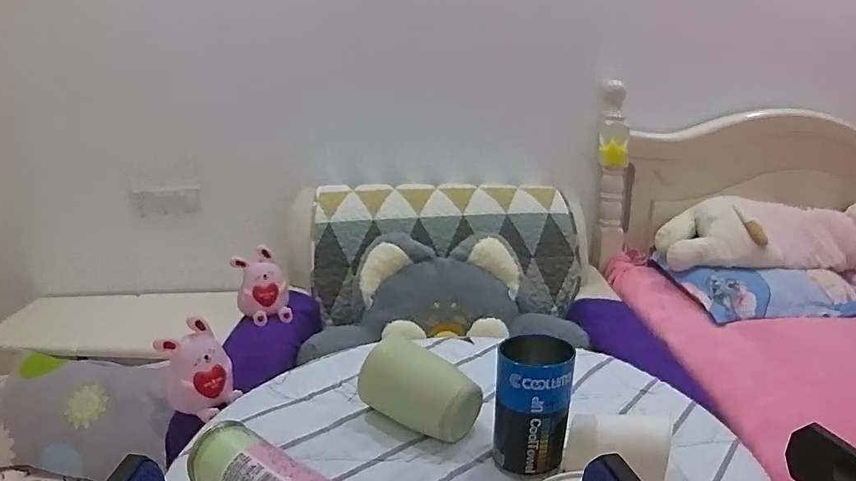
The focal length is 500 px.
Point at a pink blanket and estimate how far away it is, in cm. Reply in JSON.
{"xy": [778, 375], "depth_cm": 73.3}
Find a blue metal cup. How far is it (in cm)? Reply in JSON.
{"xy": [533, 394], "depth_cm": 37.6}
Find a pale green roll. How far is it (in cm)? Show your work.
Position in the image: (405, 382)
Endpoints: (366, 360), (475, 419)
Size in the image = sqrt((475 - 366)^2 + (419 - 360)^2) = 124 px
Actual size: about 11.8 cm
Depth = focal length * actual size / size in the image = 500 * 11.8 / 124 = 47.6 cm
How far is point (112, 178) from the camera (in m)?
1.42
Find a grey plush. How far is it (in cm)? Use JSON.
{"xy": [423, 294], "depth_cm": 108.6}
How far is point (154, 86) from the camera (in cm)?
129.0
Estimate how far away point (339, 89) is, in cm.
125.8
